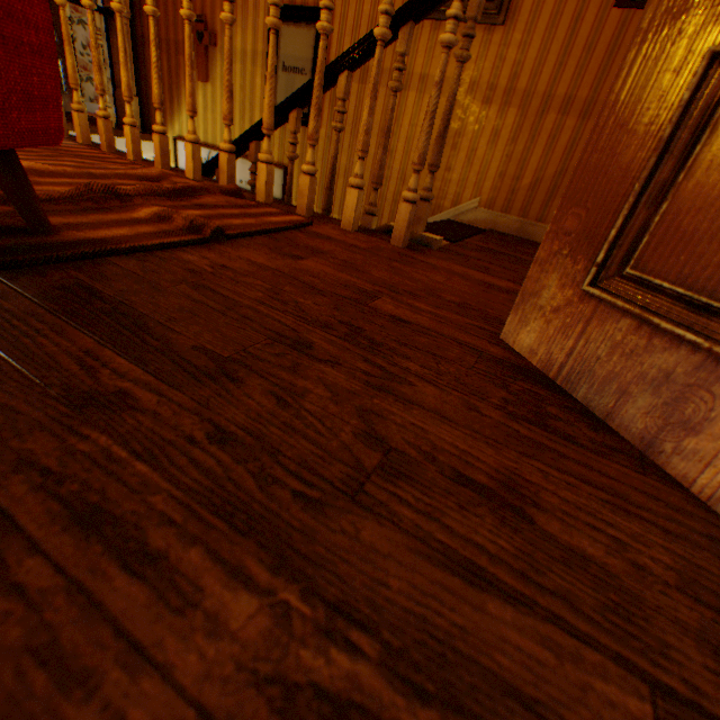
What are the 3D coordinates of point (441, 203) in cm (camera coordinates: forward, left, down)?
(368, -83, -160)

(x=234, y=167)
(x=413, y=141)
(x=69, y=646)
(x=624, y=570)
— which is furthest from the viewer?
(x=413, y=141)

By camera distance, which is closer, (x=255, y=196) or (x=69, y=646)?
(x=69, y=646)

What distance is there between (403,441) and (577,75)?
3635 mm

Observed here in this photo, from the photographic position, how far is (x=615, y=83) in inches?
32.7

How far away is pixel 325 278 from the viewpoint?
1.35 metres

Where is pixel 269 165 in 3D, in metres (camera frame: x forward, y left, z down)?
(2.30, 0.58, -1.24)

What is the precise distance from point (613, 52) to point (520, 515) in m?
3.72

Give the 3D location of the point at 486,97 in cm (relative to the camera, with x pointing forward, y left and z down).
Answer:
(318, -112, -232)

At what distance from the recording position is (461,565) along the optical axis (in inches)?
18.7

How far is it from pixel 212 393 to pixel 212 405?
0.04 m

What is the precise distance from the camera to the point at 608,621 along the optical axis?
17.7 inches

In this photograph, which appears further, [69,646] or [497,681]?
[497,681]

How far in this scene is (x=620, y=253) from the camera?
826 mm

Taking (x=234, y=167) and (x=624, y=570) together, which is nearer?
(x=624, y=570)

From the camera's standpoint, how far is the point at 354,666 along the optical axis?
14.2 inches

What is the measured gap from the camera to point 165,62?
15.4 feet

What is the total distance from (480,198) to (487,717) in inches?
150

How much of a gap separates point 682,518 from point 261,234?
1.70 meters

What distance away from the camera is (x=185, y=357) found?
0.75m

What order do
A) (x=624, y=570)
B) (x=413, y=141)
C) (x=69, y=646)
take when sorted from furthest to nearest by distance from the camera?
(x=413, y=141) > (x=624, y=570) > (x=69, y=646)

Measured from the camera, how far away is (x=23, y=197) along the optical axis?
40.5 inches

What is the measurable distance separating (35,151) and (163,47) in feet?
11.9
